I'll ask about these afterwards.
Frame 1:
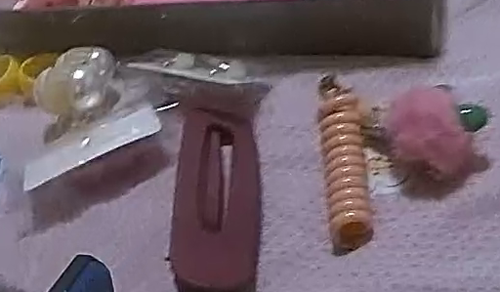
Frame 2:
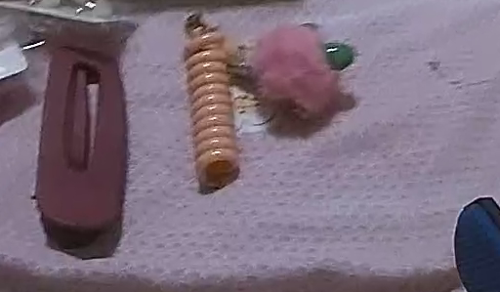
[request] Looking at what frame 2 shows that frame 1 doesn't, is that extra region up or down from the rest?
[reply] down
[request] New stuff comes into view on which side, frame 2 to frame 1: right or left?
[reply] left
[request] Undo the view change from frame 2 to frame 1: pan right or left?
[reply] right
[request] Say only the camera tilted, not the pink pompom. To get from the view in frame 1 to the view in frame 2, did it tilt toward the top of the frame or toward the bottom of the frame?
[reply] toward the bottom of the frame
